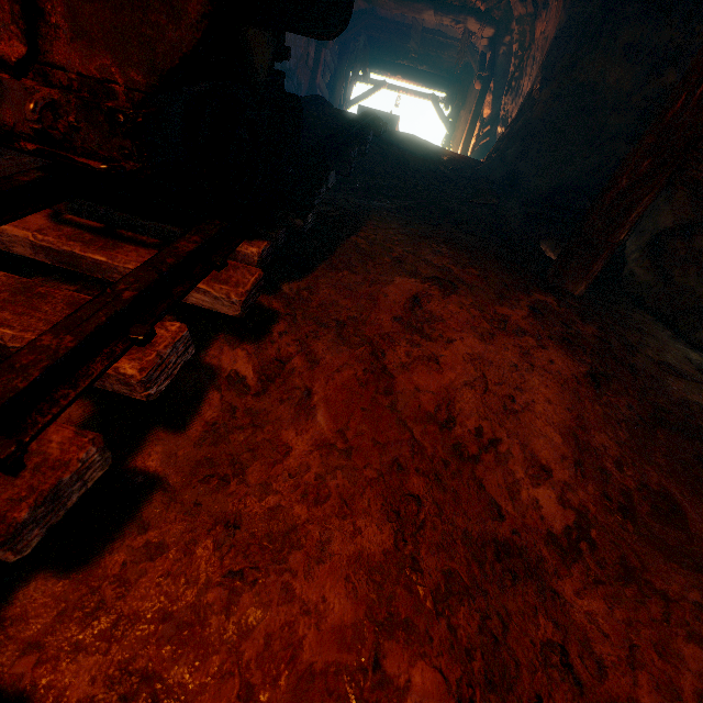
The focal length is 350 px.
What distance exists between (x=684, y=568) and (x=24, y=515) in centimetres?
171

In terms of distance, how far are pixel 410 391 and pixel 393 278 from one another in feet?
2.59

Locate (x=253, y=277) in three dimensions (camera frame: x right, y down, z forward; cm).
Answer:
(-37, -28, 131)

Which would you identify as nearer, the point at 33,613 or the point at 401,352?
the point at 33,613

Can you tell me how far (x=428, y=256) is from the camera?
2.13 metres

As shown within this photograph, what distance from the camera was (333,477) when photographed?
1096 mm

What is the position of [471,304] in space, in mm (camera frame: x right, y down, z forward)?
(622, -241, 1816)

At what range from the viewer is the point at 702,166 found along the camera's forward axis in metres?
1.64

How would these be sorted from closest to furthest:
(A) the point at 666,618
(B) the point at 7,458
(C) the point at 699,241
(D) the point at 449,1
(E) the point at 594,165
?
1. (B) the point at 7,458
2. (A) the point at 666,618
3. (C) the point at 699,241
4. (E) the point at 594,165
5. (D) the point at 449,1

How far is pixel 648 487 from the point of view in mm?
1303

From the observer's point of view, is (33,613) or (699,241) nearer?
(33,613)

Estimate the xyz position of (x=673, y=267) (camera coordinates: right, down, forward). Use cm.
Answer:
(233, -61, 254)

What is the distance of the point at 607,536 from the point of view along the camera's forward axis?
116cm

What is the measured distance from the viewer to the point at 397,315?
5.55ft

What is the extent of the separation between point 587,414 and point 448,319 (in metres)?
0.71

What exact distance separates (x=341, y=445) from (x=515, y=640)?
0.68 m

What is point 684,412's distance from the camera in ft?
5.42

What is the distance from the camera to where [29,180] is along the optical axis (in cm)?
131

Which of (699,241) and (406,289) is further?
(699,241)

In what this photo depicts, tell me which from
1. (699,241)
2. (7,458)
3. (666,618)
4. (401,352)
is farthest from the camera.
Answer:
(699,241)

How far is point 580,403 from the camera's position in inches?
59.6

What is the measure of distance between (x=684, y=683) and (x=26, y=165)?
135 inches

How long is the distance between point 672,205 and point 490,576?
10.1 feet
